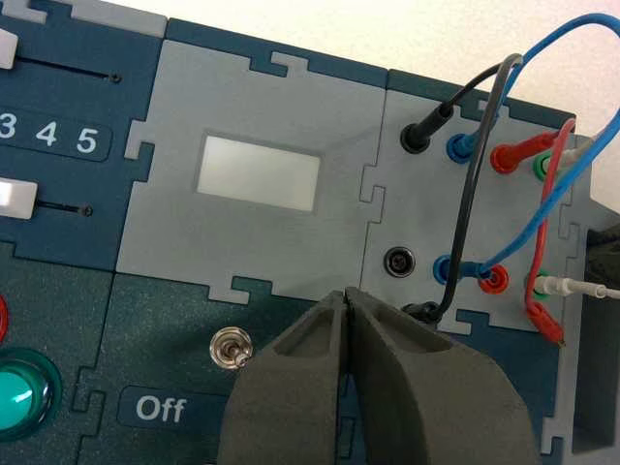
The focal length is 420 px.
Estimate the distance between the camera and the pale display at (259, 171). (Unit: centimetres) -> I'd estimate 17.4 centimeters.
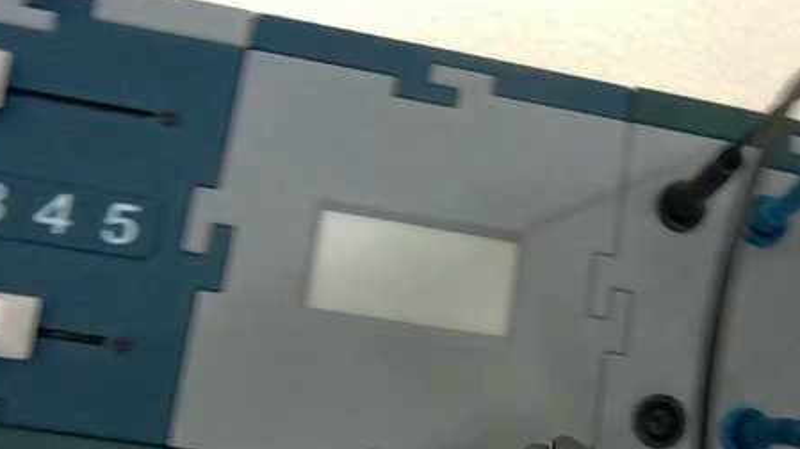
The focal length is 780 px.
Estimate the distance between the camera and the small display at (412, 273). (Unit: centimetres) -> I'd estimate 18.4 centimeters.
